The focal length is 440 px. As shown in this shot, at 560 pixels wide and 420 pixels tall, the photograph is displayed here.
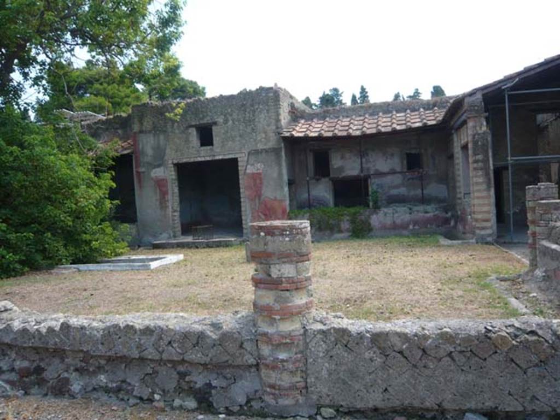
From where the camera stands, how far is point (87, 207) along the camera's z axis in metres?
10.0

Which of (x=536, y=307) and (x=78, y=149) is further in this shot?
(x=78, y=149)

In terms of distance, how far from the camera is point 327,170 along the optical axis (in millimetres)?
15633

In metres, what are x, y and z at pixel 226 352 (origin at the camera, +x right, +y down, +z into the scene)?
(-0.41, 1.08, 3.33)

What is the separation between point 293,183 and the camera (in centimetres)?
1483

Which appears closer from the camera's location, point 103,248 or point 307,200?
point 103,248

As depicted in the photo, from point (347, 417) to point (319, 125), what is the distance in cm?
1191

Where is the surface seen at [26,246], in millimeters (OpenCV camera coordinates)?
(-5338, 760, 9312)

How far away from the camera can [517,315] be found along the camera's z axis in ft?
14.2

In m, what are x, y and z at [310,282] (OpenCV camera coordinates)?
(0.24, 0.56, 3.42)

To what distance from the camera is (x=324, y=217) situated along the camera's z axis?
13297mm

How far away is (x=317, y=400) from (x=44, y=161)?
8.31 metres

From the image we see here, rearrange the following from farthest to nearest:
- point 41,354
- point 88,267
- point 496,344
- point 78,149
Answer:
1. point 78,149
2. point 88,267
3. point 41,354
4. point 496,344

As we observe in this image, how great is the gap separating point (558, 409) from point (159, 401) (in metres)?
2.78

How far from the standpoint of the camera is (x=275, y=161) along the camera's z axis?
13.8 meters

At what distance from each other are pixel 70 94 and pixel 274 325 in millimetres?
11995

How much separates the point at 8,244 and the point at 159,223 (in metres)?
6.00

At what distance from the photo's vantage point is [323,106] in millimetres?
37219

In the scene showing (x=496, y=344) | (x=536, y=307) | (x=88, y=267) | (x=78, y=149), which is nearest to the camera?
(x=496, y=344)

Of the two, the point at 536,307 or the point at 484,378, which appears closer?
the point at 484,378

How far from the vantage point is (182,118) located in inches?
574

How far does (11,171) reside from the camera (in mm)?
9148

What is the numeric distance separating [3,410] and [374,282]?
467cm
